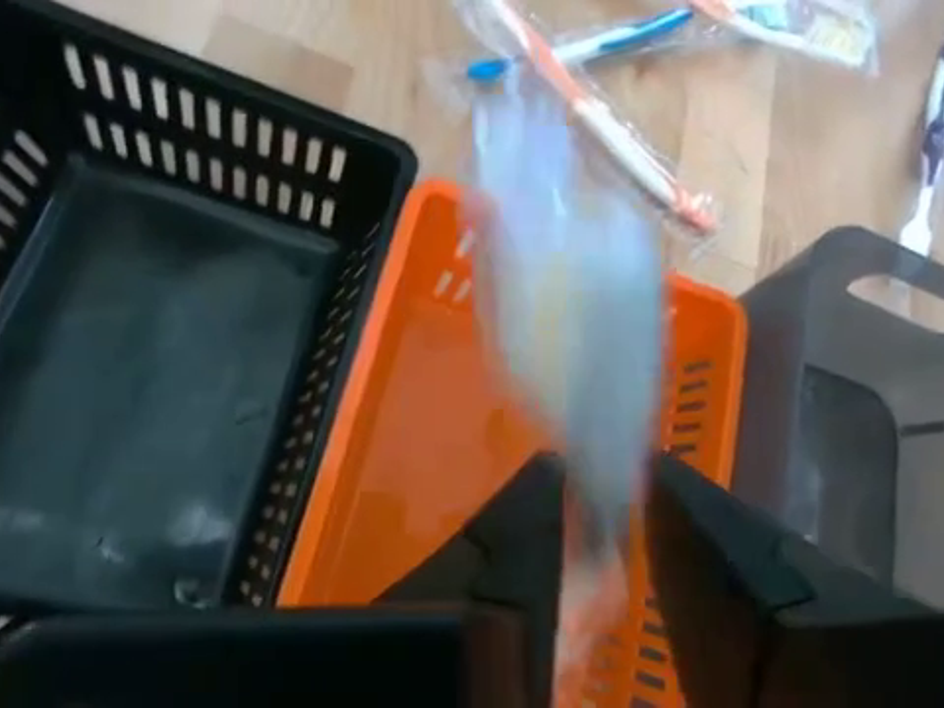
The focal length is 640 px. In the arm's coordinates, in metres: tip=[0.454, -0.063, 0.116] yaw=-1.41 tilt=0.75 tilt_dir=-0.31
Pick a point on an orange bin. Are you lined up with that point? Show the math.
Orange bin: pixel (431, 435)
Where the gripper would land if lowered straight down: (599, 471)
Gap right in the picture: about -0.004 m
Gap up in the picture: about 0.026 m
Picture right, in the arm's axes = (cos(yaw), sin(yaw)) = (cos(-1.41), sin(-1.41)) = (0.160, -0.987)
Picture up, in the arm's axes = (-sin(yaw), cos(yaw)) = (0.987, 0.160)
Move = gap right * picture right + gap up * picture up = -0.004 * (0.160, -0.987) + 0.026 * (0.987, 0.160) = (0.025, 0.008) m
Goal = tip + move = (0.454, -0.063) + (0.025, 0.008) = (0.479, -0.055) m
Length of the move = sqrt(0.025^2 + 0.008^2) = 0.026 m
Lined up (within 0.02 m)? 0.026 >= 0.02, so no
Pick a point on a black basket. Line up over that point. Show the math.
Black basket: pixel (59, 111)
Where the gripper would land if lowered straight down: (599, 471)
Gap right in the picture: about -0.119 m
Gap up in the picture: about 0.104 m
Picture right, in the arm's axes = (cos(yaw), sin(yaw)) = (cos(-1.41), sin(-1.41)) = (0.160, -0.987)
Picture up, in the arm's axes = (-sin(yaw), cos(yaw)) = (0.987, 0.160)
Move = gap right * picture right + gap up * picture up = -0.119 * (0.160, -0.987) + 0.104 * (0.987, 0.160) = (0.084, 0.134) m
Goal = tip + move = (0.454, -0.063) + (0.084, 0.134) = (0.538, 0.071) m
Length of the move = sqrt(0.084^2 + 0.134^2) = 0.158 m
Lined up to begin with (within 0.02 m)? 0.158 >= 0.02, so no
